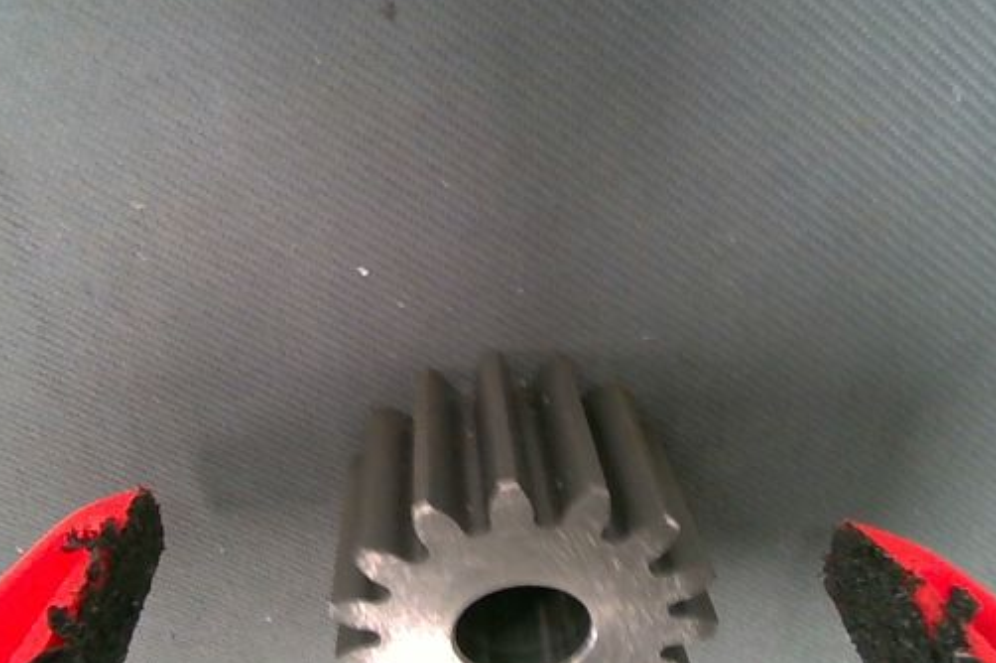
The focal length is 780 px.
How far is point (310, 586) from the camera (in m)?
0.113
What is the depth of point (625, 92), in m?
0.077
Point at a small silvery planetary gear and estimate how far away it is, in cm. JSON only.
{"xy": [520, 578], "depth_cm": 8.0}
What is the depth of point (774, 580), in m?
0.114
